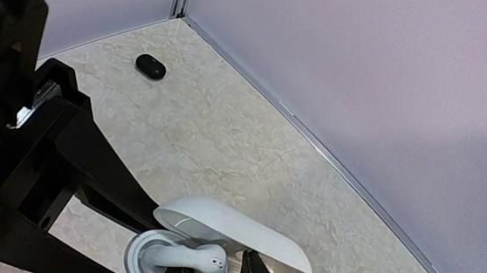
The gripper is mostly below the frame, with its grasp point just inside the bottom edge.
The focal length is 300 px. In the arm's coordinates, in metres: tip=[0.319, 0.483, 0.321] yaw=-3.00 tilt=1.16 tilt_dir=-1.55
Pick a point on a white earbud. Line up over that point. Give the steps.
White earbud: at (206, 260)
Where the gripper would land: (215, 264)
Offset right in the picture ≈ -0.007 m
Offset up in the picture ≈ -0.001 m
Picture right, in the arm's axes = (cos(yaw), sin(yaw)) = (cos(-3.00), sin(-3.00)) = (-0.990, -0.141)
Picture up, in the arm's axes = (-sin(yaw), cos(yaw)) = (0.141, -0.990)
Move = offset right × picture right + offset up × picture up = -0.007 × (-0.990, -0.141) + (-0.001) × (0.141, -0.990) = (0.007, 0.002) m
Goal = tip + move = (0.319, 0.483) + (0.007, 0.002) = (0.326, 0.485) m
Distance to move = √(0.007² + 0.002²) = 0.007 m
Lined up before moving (within 0.02 m)? 0.007 < 0.02, so yes
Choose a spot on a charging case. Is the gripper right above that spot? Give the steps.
Charging case: at (195, 221)
Where the gripper would land: (215, 264)
Offset right in the picture ≈ -0.010 m
Offset up in the picture ≈ 0.013 m
Picture right, in the arm's axes = (cos(yaw), sin(yaw)) = (cos(-3.00), sin(-3.00)) = (-0.990, -0.141)
Picture up, in the arm's axes = (-sin(yaw), cos(yaw)) = (0.141, -0.990)
Move = offset right × picture right + offset up × picture up = -0.010 × (-0.990, -0.141) + 0.013 × (0.141, -0.990) = (0.012, -0.011) m
Goal = tip + move = (0.319, 0.483) + (0.012, -0.011) = (0.331, 0.472) m
Distance to move = √(0.012² + (-0.011)²) = 0.016 m
Lined up (within 0.02 m)? 0.016 < 0.02, so yes
